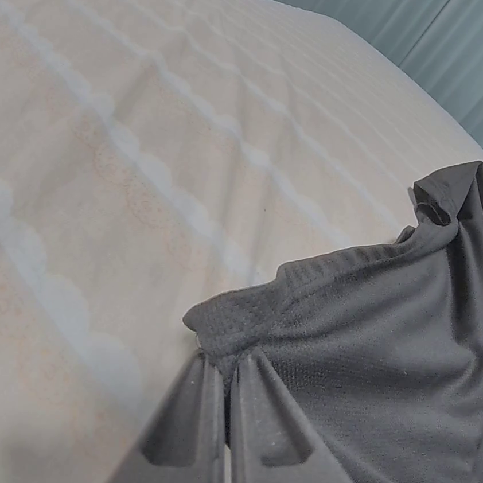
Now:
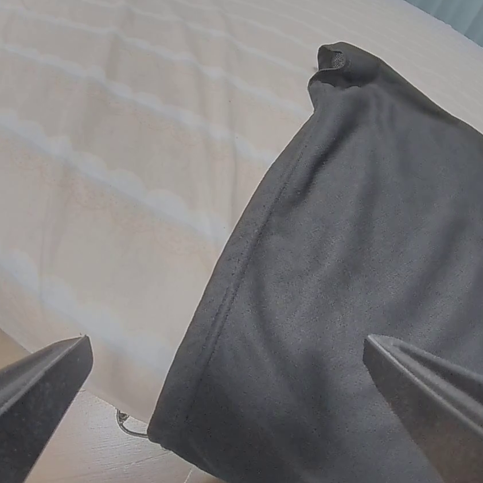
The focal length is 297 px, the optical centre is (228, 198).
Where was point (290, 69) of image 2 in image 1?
[350, 183]
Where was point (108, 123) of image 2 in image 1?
[81, 187]
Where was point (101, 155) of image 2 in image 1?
[46, 240]
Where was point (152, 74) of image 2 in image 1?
[175, 133]
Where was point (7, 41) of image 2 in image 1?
[27, 21]
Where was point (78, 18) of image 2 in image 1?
[122, 26]
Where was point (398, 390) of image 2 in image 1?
on the gripper
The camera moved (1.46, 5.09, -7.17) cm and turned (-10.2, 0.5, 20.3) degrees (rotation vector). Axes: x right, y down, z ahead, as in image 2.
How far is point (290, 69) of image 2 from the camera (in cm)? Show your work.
In image 1: (350, 183)
Lens distortion: too large to triangulate
Depth ~ 30.3 cm
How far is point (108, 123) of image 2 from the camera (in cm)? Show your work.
In image 1: (81, 187)
Lens distortion: too large to triangulate
Depth ~ 20.2 cm
